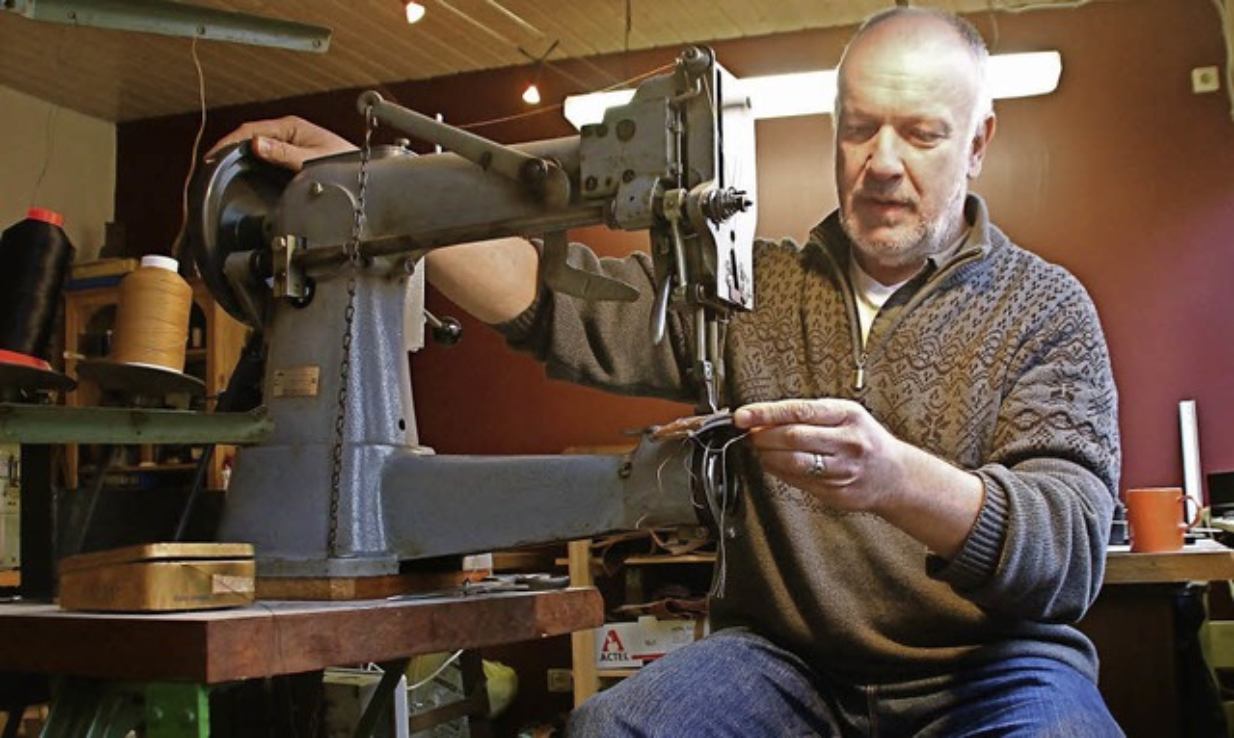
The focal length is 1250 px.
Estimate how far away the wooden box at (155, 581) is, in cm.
109.7
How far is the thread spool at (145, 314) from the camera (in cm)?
157.2
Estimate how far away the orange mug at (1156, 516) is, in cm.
229.9
